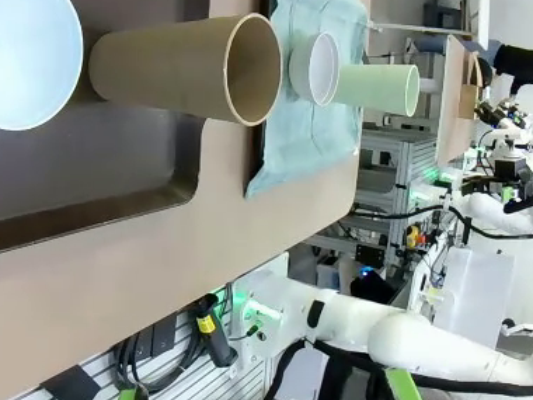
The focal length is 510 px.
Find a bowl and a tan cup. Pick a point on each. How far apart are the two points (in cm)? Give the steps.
Bowl: pixel (14, 45), depth: about 33.3 cm
Tan cup: pixel (213, 69), depth: about 35.4 cm
Offset in the image plane: about 14.8 cm
Depth offset = 35.4 - 33.3 = 2.1 cm
Distance = sqrt(offset in the image plane^2 + depth offset^2) = sqrt(14.8^2 + 2.1^2) = 14.9 cm
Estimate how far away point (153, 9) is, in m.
0.497
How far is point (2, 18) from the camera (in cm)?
31.8
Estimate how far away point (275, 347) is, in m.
1.087
